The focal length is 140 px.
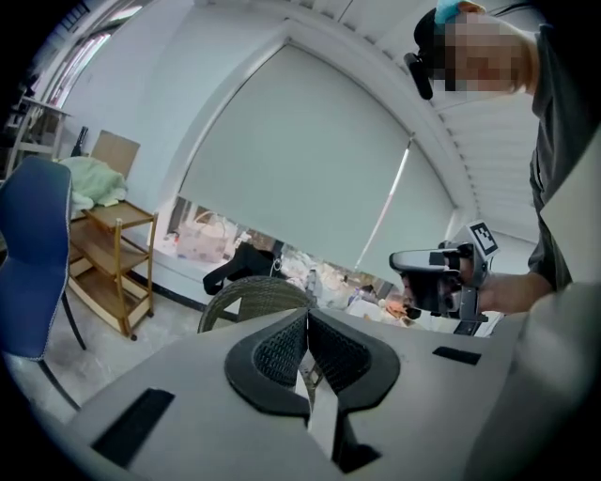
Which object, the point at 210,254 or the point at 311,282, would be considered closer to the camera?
the point at 210,254

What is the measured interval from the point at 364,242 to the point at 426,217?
115.4cm

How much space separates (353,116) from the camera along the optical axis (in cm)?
105.3

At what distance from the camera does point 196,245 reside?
81.8cm

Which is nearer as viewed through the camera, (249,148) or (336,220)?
(249,148)

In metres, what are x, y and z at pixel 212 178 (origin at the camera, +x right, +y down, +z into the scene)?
(-0.678, -0.455, 0.898)

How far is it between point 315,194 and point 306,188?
0.089 m

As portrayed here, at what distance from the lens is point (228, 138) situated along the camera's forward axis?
2.816 feet

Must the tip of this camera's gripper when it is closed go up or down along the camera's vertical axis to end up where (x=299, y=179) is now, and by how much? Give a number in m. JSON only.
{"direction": "up", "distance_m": 0.525}

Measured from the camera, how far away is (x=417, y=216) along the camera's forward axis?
1.531 metres

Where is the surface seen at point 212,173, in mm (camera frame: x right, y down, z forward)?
(-678, -490, 891)

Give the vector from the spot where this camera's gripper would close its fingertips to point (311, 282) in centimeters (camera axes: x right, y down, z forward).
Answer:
(4.9, 29.9, 102.3)

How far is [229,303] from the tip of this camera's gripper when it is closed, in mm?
508

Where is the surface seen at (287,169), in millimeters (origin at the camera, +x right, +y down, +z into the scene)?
(-128, -542, 1033)

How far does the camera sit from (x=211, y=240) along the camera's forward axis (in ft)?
2.854

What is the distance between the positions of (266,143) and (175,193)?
2.587 ft

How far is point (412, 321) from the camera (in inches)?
62.44

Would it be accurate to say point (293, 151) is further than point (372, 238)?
No

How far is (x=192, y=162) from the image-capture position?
82.0cm

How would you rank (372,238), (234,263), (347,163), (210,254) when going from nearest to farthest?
(234,263), (210,254), (347,163), (372,238)

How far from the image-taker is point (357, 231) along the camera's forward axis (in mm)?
1322

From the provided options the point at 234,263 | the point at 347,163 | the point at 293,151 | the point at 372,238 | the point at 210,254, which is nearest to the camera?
the point at 234,263

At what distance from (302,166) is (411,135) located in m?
1.494

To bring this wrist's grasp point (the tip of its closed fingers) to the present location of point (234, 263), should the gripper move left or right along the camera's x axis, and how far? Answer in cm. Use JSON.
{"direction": "left", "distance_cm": 41.5}

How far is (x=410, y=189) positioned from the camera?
4.623 feet

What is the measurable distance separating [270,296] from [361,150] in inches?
54.77

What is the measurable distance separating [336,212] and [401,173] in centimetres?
95.2
